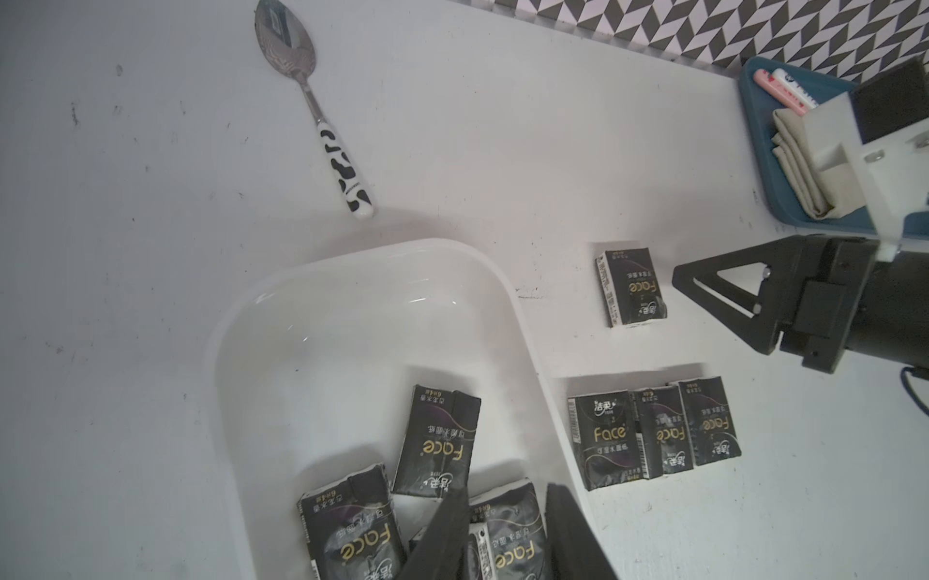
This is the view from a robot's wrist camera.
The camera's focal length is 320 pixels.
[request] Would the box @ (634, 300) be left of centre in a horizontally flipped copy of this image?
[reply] Yes
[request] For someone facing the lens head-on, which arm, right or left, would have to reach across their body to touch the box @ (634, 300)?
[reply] Right
